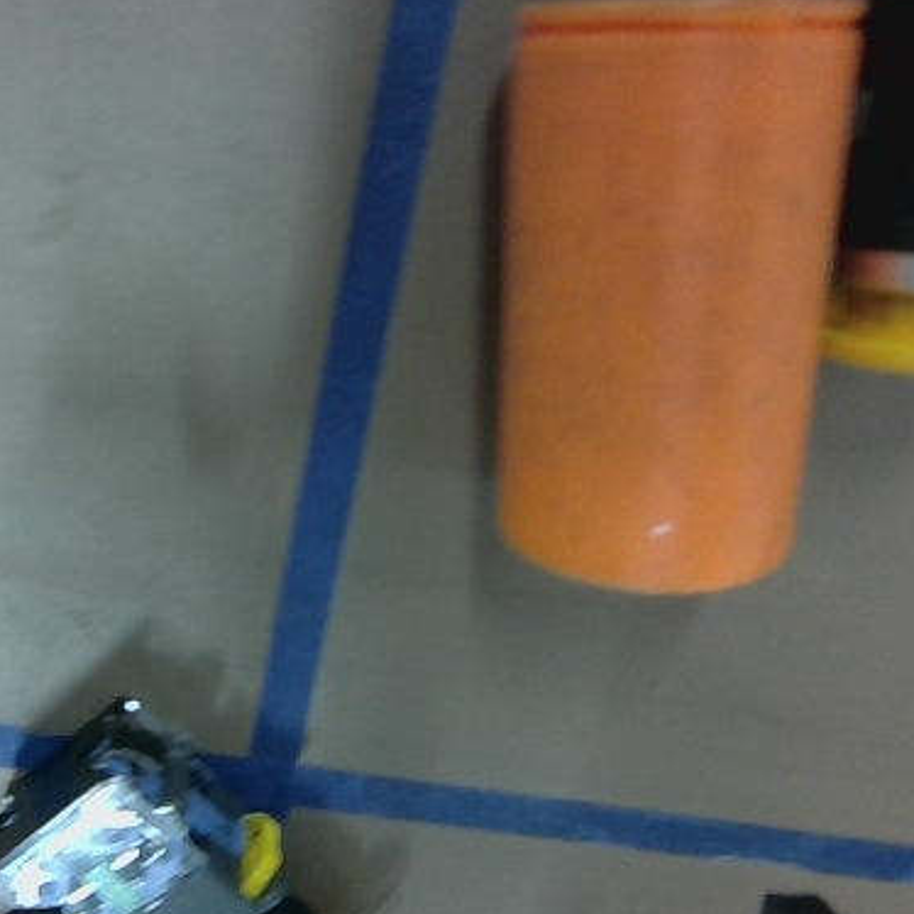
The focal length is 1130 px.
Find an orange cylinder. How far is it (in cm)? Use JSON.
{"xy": [680, 125], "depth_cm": 14.6}
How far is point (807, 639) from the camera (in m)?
0.225
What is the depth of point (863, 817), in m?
0.242
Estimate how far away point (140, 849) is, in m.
0.195
